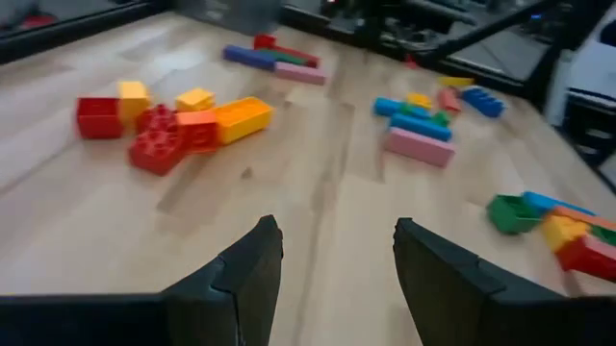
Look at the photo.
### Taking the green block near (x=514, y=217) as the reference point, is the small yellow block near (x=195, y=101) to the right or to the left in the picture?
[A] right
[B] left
B

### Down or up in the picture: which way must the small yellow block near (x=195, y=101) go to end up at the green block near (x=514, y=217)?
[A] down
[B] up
A

